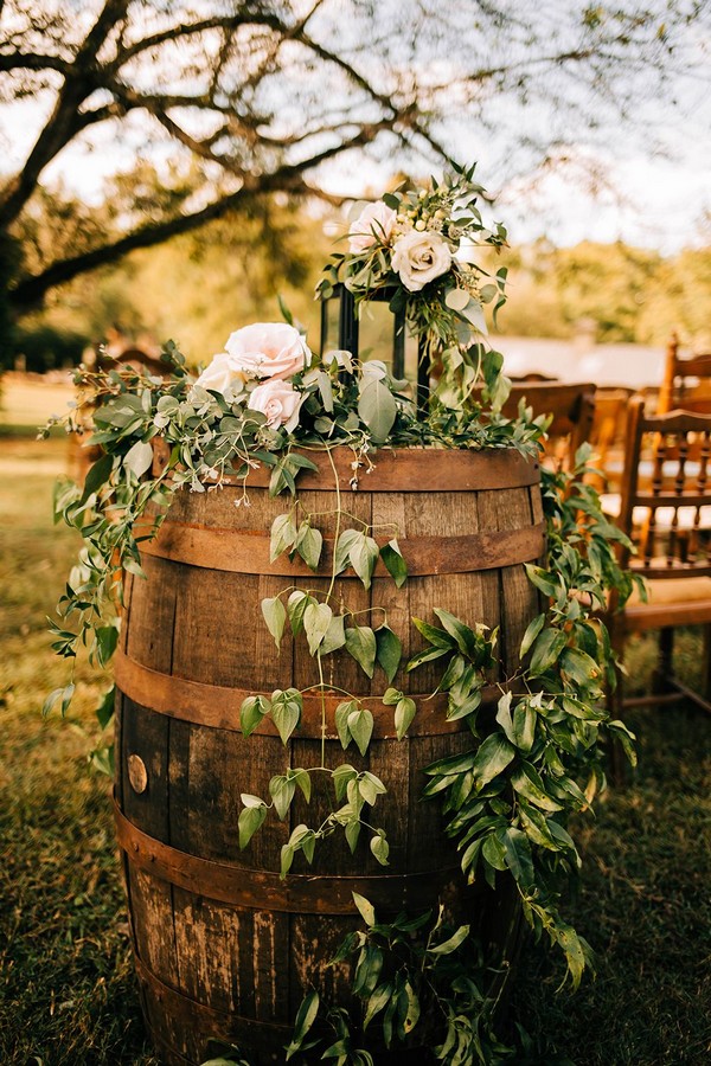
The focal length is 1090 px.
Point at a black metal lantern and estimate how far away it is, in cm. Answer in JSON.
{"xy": [396, 342], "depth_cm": 169.5}
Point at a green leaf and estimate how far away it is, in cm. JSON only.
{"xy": [303, 1021], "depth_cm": 135.3}
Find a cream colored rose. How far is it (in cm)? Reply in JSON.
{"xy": [268, 351], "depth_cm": 138.2}
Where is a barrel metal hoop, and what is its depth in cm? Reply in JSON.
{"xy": [411, 547], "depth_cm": 134.0}
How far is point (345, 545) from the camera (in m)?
1.294
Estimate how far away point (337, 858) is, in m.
1.358
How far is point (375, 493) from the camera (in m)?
1.329
